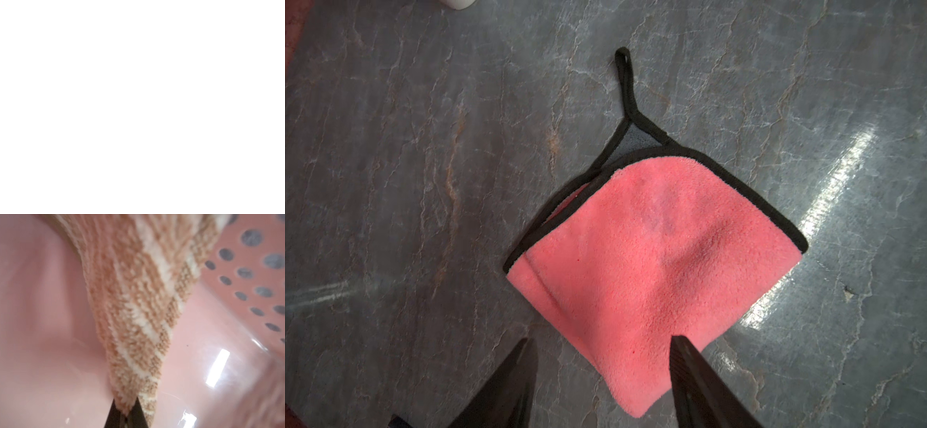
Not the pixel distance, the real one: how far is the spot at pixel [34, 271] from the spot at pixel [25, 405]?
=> 11.3 centimetres
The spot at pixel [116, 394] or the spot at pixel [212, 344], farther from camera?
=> The spot at pixel [212, 344]
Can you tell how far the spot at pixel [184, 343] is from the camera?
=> 12.1 centimetres
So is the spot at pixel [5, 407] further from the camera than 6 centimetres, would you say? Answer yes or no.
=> Yes
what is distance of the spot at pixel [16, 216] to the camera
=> 9.9 centimetres
